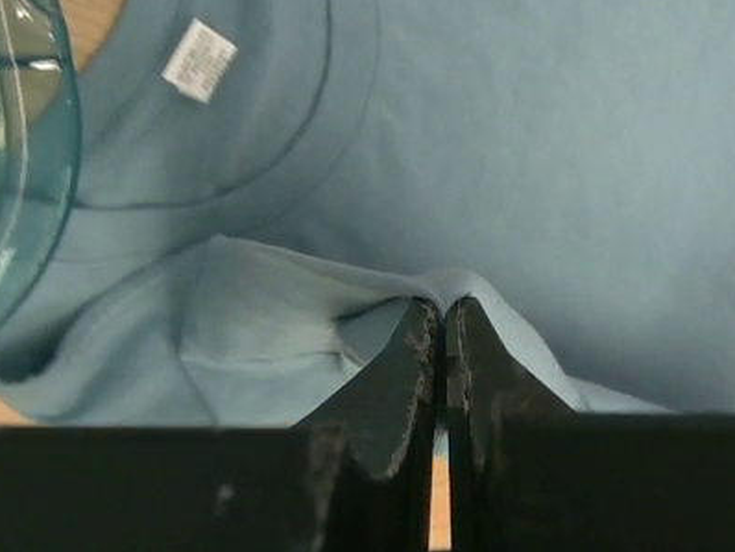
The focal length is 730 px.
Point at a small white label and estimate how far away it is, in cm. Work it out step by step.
Pixel: (200, 60)
Edges: (182, 93), (216, 32)
Apparent size = √((216 - 182)² + (93 - 32)²) = 70 px
Real size ≈ 2.7 cm
Distance = focal length · real size / apparent size = 730 · 2.7 / 70 = 28.2 cm
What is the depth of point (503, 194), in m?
0.39
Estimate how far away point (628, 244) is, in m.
0.47
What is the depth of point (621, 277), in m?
0.48
